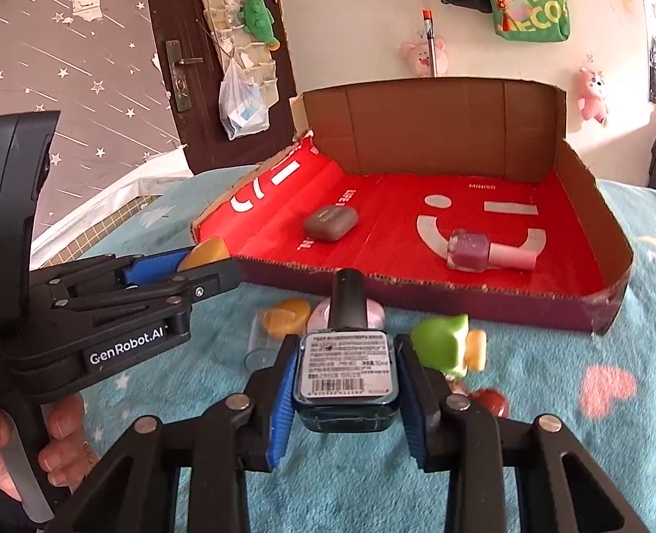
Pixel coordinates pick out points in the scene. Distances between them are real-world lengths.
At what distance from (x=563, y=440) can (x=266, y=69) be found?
56.63 inches

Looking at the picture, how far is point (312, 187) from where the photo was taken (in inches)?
16.05

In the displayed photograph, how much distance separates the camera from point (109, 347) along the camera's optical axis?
9.1 centimetres

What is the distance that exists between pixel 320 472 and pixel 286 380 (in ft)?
0.308

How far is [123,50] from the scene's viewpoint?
22.11 inches

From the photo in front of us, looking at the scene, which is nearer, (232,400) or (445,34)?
(232,400)

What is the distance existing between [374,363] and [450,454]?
0.140ft

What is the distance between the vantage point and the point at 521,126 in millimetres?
309

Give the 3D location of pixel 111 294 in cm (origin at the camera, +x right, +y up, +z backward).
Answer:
(-9.5, -1.2, -11.4)

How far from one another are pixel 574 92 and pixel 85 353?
1.576 metres

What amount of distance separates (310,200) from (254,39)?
1097mm

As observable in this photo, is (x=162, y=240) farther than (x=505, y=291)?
Yes

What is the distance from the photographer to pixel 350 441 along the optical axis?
0.158 meters

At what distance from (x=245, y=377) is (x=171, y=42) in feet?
3.517

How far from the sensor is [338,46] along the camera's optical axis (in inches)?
47.56

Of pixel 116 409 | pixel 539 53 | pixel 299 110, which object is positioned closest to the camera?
pixel 116 409

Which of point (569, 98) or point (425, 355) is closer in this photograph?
point (425, 355)

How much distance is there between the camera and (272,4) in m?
1.103

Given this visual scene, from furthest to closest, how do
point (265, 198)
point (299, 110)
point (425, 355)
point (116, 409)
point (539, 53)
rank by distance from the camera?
1. point (539, 53)
2. point (299, 110)
3. point (265, 198)
4. point (116, 409)
5. point (425, 355)

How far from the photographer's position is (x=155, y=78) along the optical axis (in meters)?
0.689

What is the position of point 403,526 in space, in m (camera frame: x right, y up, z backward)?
(0.035, -0.127, -0.112)

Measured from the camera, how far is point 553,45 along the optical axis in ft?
2.624

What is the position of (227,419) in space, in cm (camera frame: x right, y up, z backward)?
(-2.6, -3.9, -7.1)
